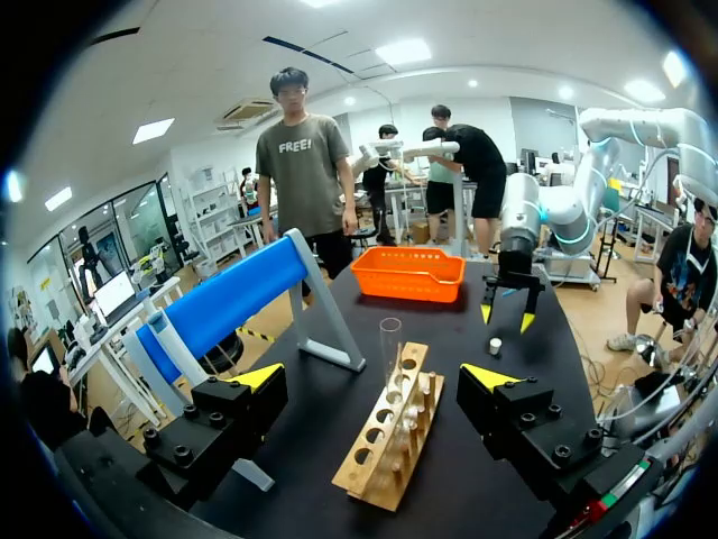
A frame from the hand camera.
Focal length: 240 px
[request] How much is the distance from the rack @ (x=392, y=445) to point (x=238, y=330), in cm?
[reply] Approx. 218.0cm
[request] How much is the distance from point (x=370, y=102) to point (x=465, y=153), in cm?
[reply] Approx. 373.8cm
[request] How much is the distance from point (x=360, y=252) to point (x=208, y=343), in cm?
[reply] Approx. 285.9cm
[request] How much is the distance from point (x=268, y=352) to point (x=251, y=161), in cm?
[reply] Approx. 550.6cm
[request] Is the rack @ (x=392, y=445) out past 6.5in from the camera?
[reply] Yes
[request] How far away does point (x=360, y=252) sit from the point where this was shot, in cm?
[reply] Approx. 305.2cm
